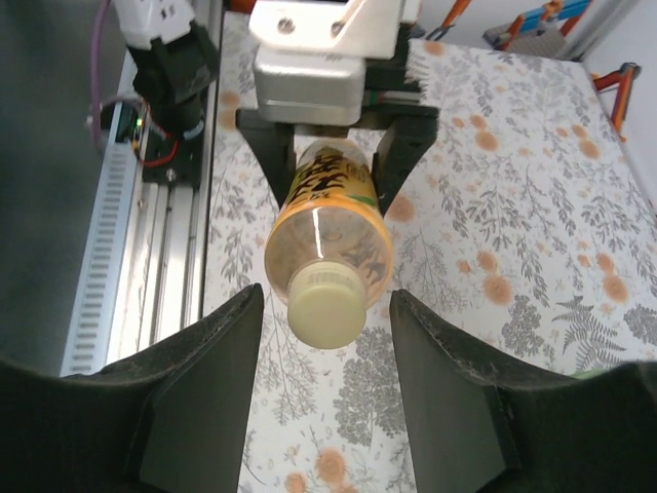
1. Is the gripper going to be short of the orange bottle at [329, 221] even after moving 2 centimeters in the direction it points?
yes
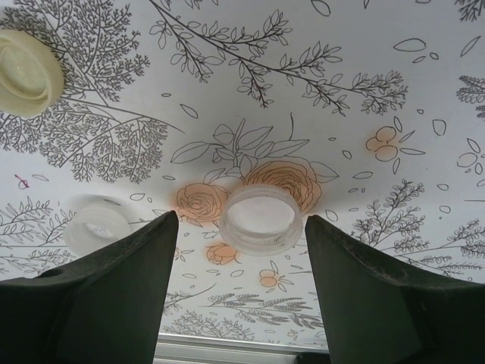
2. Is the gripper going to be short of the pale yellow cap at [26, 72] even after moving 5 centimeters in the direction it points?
no
